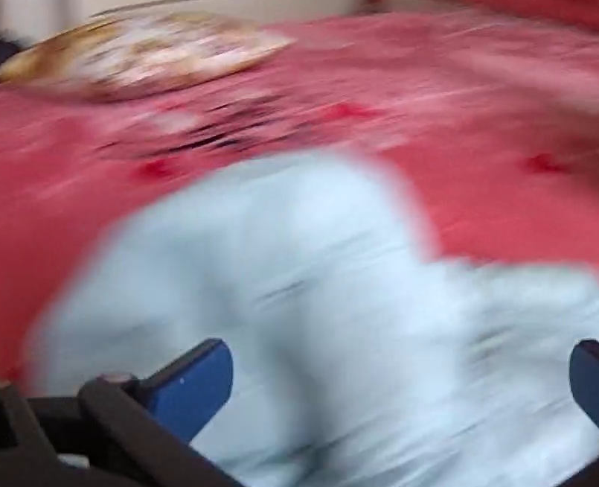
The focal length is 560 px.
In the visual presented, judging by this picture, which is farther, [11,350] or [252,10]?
[252,10]

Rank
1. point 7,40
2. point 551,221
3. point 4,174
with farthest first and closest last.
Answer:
point 7,40 > point 4,174 > point 551,221

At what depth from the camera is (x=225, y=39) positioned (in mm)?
780

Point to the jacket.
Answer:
[331, 290]

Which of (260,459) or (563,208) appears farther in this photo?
(563,208)

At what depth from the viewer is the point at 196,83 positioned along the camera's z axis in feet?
2.458

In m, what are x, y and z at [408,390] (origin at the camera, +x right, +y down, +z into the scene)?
(0.040, 0.056, 0.203)

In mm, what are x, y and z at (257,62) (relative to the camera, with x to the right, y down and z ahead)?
(-71, -279, 835)

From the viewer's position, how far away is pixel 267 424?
19.9 centimetres

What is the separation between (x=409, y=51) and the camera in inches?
35.92

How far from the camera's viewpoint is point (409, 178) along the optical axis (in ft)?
1.511

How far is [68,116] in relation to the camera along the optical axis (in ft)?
2.155

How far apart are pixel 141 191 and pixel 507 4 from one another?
136.6cm

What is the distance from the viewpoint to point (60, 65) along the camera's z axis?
2.280 feet

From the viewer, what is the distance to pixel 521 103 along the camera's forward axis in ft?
2.126

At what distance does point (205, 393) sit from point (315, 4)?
236.9 cm

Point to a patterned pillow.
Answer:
(146, 59)

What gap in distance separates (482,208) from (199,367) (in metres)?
0.337

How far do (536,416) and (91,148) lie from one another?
19.62 inches
